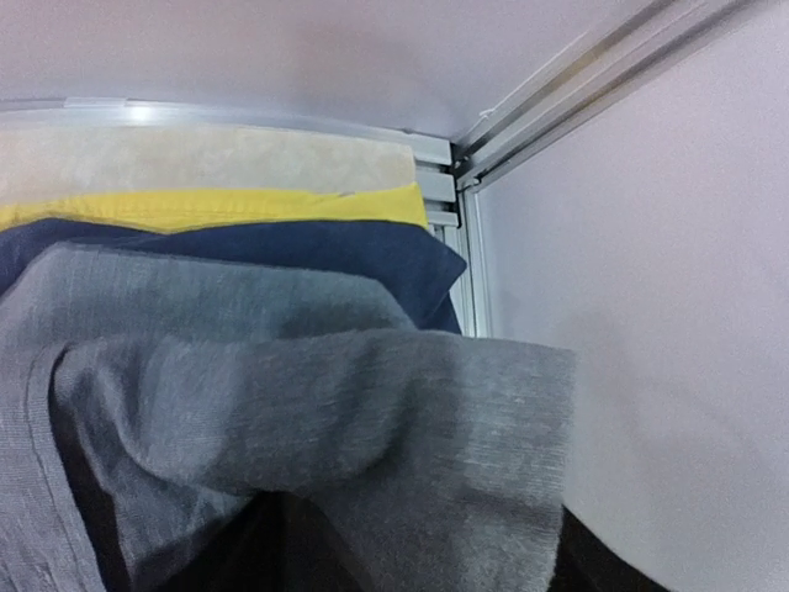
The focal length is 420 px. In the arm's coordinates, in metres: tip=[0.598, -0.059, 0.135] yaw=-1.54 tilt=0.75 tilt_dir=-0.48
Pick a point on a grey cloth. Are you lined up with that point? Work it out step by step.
Grey cloth: at (425, 438)
Spot straight below the gripper: (401, 511)
Gap right in the image ≈ -0.008 m (measured parallel to the ground, though from here the point appears right of the landing spot)
Gap up in the image ≈ 0.023 m
Image right, in the arm's axes = (cos(yaw), sin(yaw)) = (cos(-1.54), sin(-1.54)) = (0.031, -1.000)
Image up, in the arm's axes = (-sin(yaw), cos(yaw)) = (1.000, 0.031)
Move = gap right × image right + gap up × image up = -0.008 × (0.031, -1.000) + 0.023 × (1.000, 0.031) = (0.023, 0.009) m
Target = tip + move = (0.598, -0.059) + (0.023, 0.009) = (0.621, -0.050) m
Distance to move = √(0.023² + 0.009²) = 0.025 m
Lined up (within 0.02 m)? 0.025 ≥ 0.02, so no
